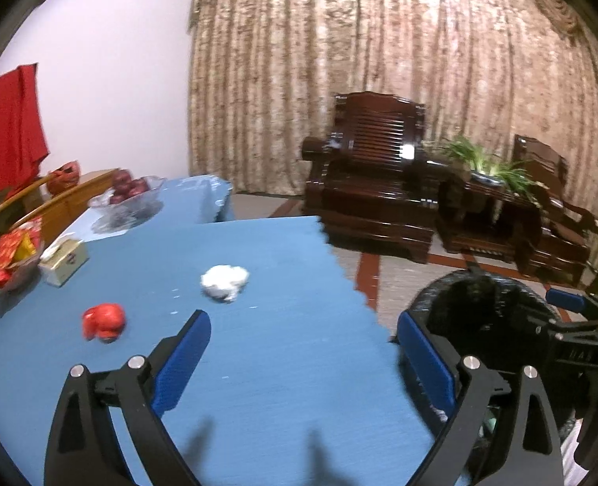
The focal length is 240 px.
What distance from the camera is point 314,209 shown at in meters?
1.398

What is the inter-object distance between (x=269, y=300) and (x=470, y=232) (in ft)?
5.431

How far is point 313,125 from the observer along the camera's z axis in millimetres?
1958

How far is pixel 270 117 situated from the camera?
6.597ft

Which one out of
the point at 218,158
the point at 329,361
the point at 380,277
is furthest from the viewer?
the point at 218,158

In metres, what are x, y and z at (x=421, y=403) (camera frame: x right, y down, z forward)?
(0.124, 0.164, 0.183)

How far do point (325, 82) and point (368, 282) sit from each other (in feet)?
5.404

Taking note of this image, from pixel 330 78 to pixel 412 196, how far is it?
1252 millimetres

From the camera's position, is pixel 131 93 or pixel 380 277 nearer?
pixel 380 277

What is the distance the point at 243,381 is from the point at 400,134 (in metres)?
1.863

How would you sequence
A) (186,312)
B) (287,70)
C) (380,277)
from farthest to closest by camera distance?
(287,70), (380,277), (186,312)

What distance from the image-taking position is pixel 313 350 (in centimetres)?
26.6

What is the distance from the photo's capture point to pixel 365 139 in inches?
66.03

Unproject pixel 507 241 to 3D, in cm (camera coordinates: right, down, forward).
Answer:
(156.5, -2.5, 131.5)

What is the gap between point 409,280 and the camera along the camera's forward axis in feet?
3.850

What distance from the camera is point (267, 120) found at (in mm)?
2028

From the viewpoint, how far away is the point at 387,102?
1547 millimetres

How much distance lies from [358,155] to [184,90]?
1.933 metres

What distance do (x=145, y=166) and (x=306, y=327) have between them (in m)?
2.163

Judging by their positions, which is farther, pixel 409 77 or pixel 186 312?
pixel 409 77

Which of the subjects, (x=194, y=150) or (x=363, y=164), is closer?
(x=363, y=164)

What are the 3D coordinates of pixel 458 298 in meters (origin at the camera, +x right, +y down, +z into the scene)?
(0.262, 0.091, 0.330)

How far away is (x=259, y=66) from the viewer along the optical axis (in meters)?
1.787
